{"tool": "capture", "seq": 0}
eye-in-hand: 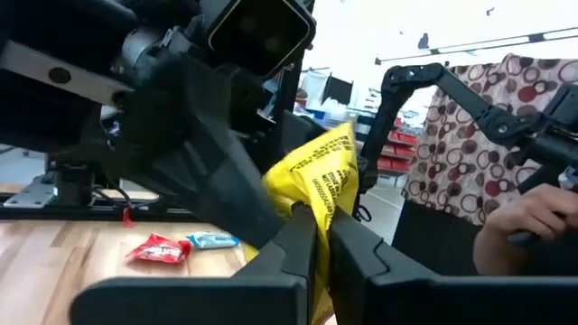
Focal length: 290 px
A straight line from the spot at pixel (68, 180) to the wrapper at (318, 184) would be 0.56 m long.
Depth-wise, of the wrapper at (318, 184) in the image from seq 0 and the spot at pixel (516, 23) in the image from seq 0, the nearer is the wrapper at (318, 184) in the image from seq 0.
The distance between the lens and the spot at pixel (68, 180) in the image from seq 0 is 0.50 m.
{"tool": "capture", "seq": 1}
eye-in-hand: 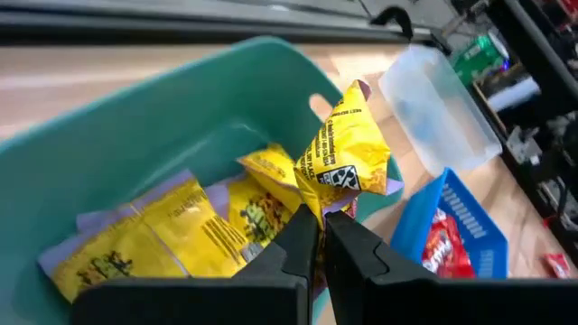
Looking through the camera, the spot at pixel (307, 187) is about 0.10 m away.
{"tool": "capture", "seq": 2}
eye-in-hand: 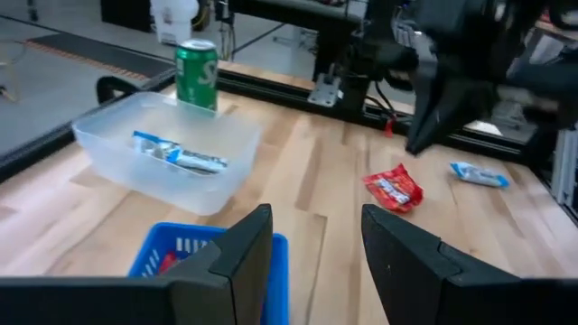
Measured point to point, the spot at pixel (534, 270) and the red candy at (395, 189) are 0.18 m apart.
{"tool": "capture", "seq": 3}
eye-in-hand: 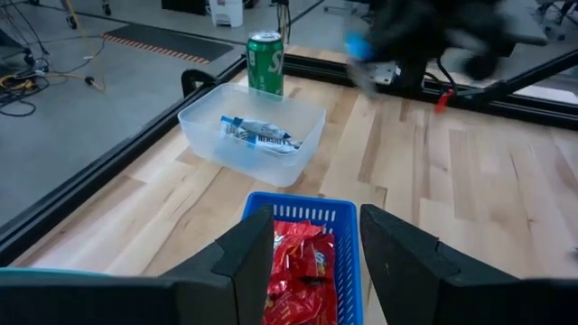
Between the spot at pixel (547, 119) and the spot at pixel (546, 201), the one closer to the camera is the spot at pixel (546, 201).
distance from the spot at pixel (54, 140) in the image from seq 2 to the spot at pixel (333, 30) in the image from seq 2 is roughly 0.73 m
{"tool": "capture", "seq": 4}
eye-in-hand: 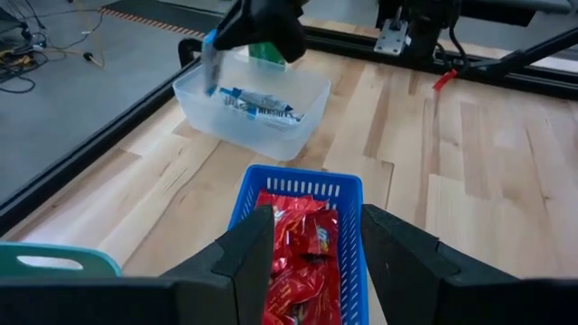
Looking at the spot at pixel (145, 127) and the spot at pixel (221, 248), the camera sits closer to the spot at pixel (221, 248).
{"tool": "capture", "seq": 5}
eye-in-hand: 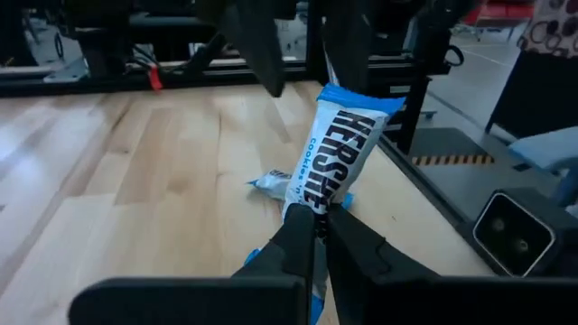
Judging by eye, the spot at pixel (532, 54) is 1.87 m from the camera.
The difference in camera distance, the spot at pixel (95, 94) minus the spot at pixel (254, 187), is 0.19 m.
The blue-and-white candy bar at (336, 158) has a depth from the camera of 0.10 m.
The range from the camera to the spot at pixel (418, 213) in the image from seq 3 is 0.37 m.
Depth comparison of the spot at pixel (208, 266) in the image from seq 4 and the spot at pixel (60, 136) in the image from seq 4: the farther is the spot at pixel (60, 136) in the image from seq 4.
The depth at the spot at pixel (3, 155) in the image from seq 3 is 1.74 m.
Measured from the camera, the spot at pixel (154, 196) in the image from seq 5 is 0.26 m away.
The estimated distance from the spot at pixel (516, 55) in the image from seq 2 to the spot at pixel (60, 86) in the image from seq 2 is 2.95 m.
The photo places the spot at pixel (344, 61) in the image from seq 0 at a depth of 4.30 m.
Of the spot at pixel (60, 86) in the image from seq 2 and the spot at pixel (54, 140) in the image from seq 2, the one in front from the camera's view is the spot at pixel (54, 140) in the image from seq 2.
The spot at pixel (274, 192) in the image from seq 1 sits 0.20 m from the camera.
